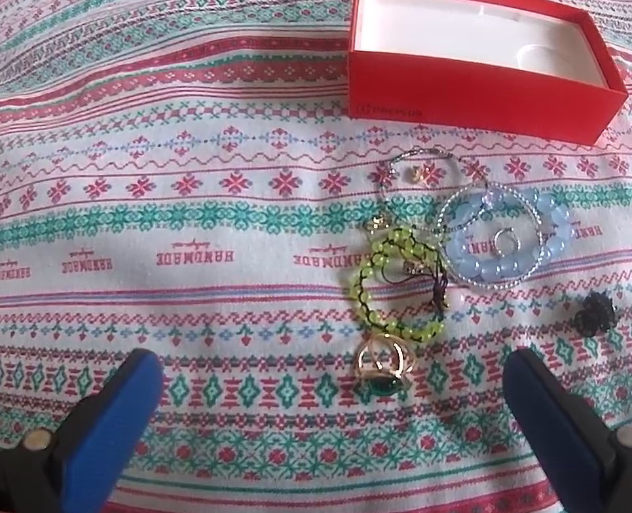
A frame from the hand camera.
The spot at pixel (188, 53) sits 27.4 centimetres from the camera.
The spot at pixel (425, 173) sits 22.9 centimetres from the camera.
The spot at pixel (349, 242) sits 21.5 centimetres from the camera.
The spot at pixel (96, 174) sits 22.3 centimetres from the camera.
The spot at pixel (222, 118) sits 24.1 centimetres from the camera.
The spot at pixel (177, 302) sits 19.7 centimetres from the camera.
